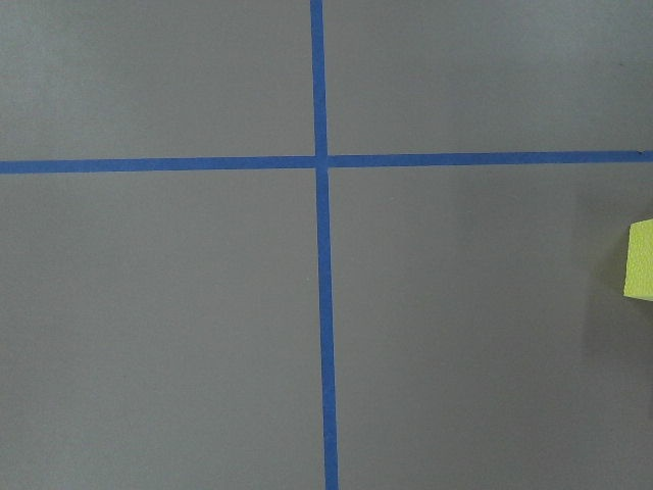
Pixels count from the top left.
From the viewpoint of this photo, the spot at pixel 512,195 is 38.5 centimetres away.
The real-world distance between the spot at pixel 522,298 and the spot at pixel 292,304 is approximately 18.4 centimetres.
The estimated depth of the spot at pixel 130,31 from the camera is 38.2 centimetres.
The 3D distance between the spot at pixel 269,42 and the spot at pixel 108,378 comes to 29.3 centimetres.
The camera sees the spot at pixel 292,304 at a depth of 37.0 centimetres.
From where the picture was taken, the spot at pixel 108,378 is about 35.9 centimetres away.
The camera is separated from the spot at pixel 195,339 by 36.5 centimetres.
